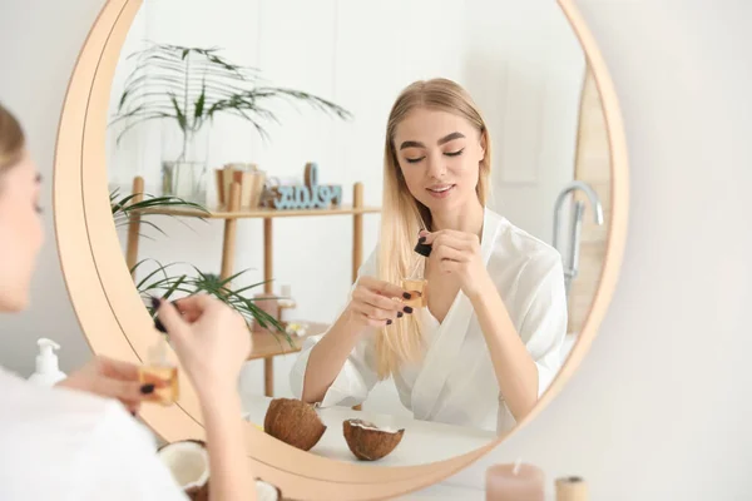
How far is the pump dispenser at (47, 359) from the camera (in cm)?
91.6
